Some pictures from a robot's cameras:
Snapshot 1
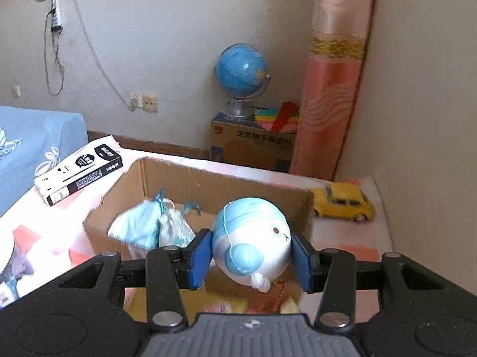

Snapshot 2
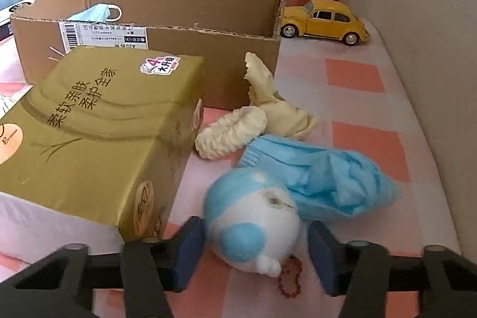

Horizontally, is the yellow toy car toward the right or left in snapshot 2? right
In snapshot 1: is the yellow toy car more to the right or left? right
